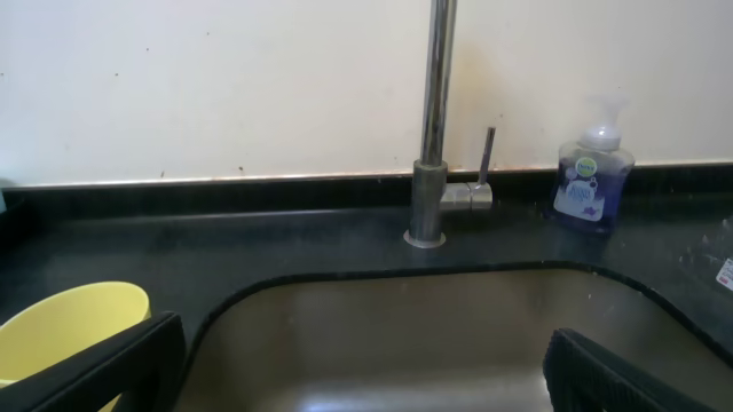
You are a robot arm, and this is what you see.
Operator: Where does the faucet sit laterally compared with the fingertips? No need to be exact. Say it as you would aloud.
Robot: Seventy-four millimetres to the right
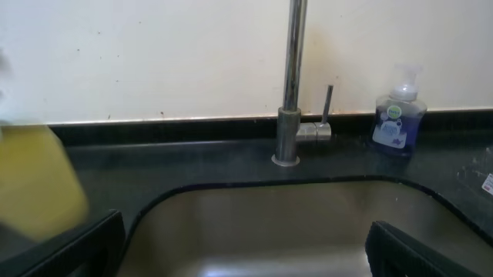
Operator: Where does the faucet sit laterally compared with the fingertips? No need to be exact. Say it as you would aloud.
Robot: One hundred seven millimetres to the right
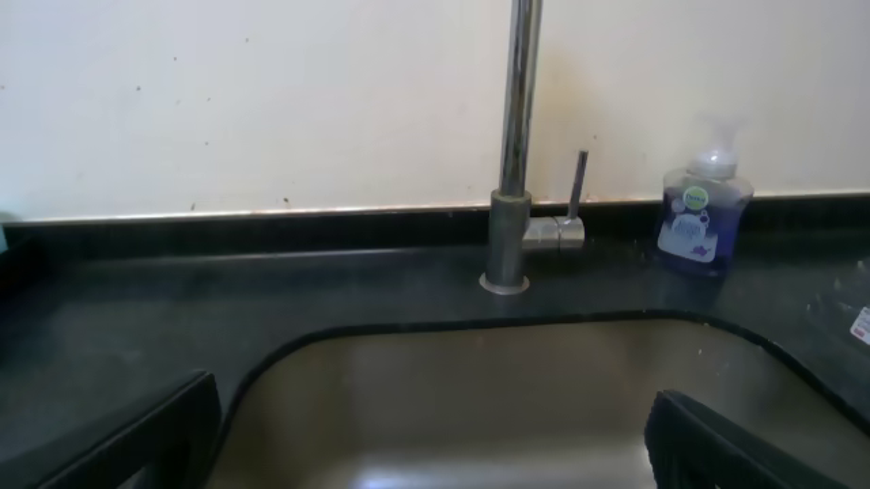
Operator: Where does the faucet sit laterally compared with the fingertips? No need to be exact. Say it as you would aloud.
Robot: Seventy-four millimetres to the right
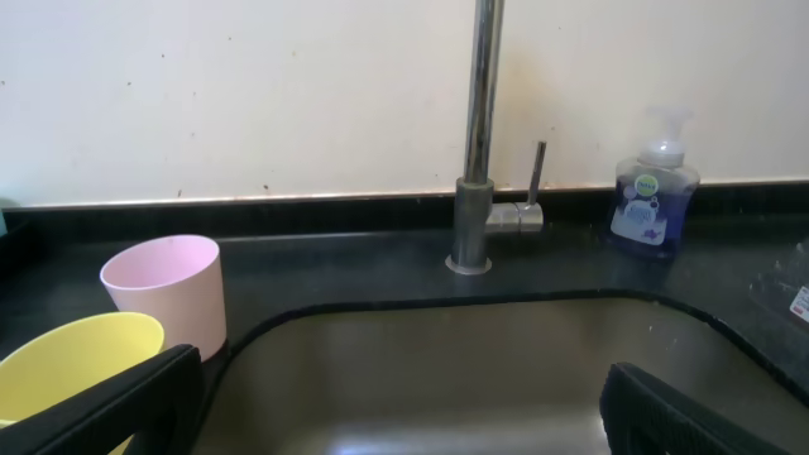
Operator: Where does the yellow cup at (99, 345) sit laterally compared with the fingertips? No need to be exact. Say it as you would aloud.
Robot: One hundred seventy-eight millimetres to the left
